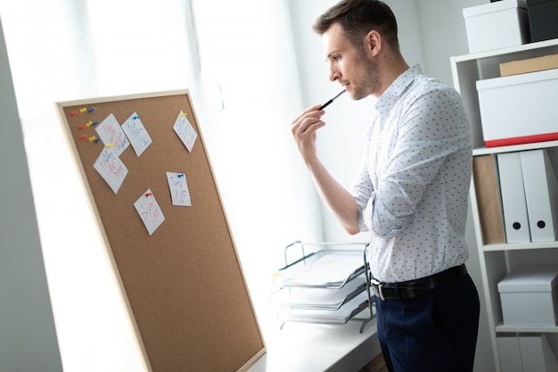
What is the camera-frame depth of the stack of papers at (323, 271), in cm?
242.7
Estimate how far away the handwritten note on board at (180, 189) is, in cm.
186.7
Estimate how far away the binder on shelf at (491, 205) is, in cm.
261.5
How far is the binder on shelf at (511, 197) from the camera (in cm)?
255.9
